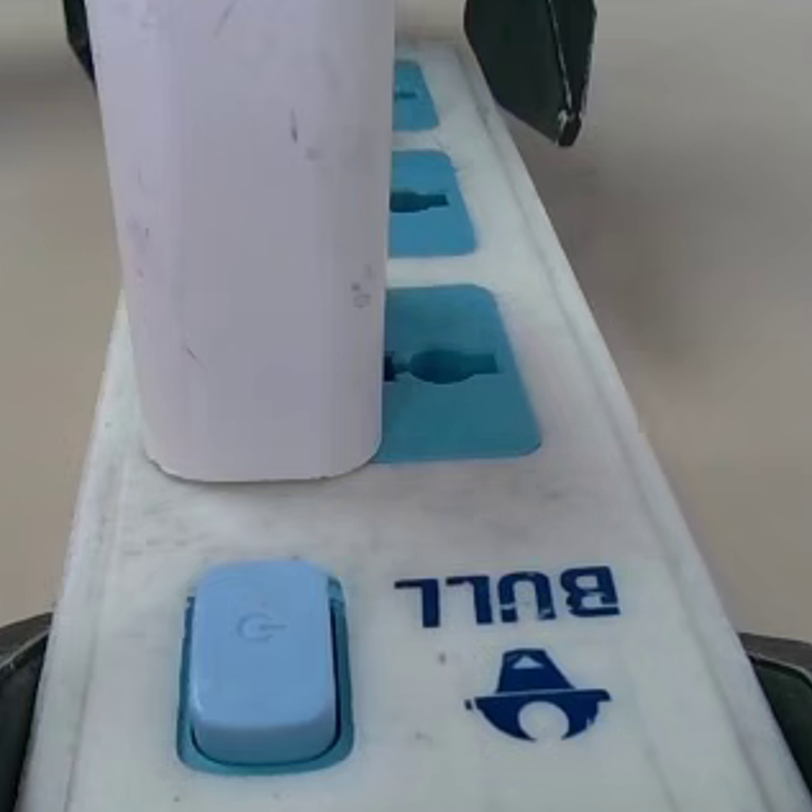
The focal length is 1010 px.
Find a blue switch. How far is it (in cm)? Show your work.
Location: (257, 659)
Edges: (180, 665), (347, 665)
Size in the image = 347 - 180 = 167 px
Actual size ~ 1.2 cm
Distance from the camera = focal length * actual size / size in the image = 1010 * 1.2 / 167 = 7.3 cm
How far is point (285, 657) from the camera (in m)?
0.074
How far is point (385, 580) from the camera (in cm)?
8.3
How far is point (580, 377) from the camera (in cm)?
10.5
